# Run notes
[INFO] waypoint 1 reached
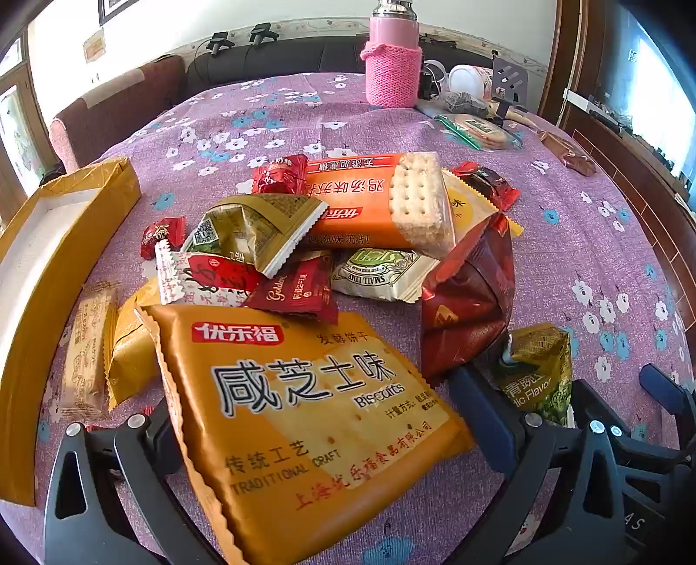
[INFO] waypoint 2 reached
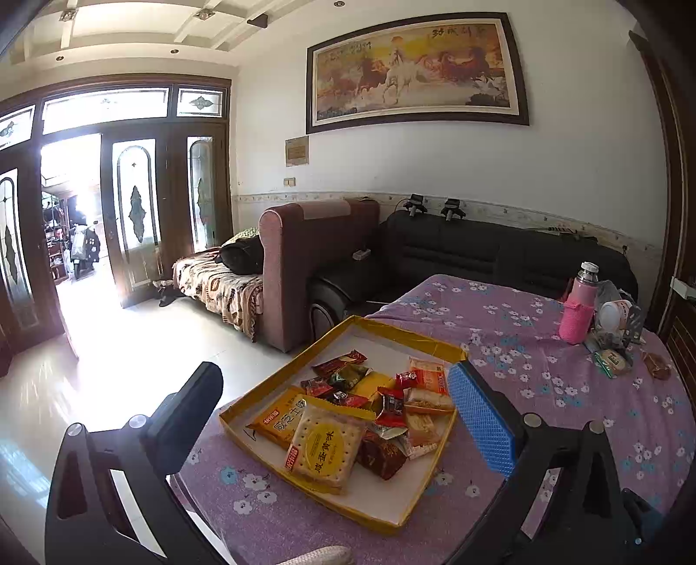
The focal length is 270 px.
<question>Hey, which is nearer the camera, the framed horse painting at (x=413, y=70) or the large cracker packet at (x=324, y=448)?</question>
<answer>the large cracker packet</answer>
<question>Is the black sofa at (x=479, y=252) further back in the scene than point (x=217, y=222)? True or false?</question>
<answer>false</answer>
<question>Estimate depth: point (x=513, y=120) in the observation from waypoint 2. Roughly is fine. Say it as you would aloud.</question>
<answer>one hundred twenty-two centimetres</answer>
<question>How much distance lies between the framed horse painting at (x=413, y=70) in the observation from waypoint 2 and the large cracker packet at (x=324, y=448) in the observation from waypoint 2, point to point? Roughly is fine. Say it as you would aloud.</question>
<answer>two hundred twenty-eight centimetres</answer>
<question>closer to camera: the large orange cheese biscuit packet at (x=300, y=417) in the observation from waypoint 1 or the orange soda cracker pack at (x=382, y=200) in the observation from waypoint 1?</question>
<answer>the large orange cheese biscuit packet</answer>
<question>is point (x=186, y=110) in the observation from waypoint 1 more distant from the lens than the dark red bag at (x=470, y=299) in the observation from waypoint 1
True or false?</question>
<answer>true</answer>
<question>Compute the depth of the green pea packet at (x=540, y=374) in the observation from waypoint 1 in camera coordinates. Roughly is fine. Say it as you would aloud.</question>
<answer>eight centimetres</answer>
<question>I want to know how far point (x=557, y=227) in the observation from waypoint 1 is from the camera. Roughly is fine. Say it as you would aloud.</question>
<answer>seventeen centimetres</answer>
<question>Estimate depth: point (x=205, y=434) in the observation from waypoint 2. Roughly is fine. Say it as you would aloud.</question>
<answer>twenty-seven centimetres</answer>
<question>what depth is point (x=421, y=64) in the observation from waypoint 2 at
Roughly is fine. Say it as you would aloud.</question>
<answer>one hundred forty-four centimetres</answer>
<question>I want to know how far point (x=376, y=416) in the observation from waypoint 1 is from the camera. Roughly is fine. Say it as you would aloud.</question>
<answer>seven centimetres</answer>
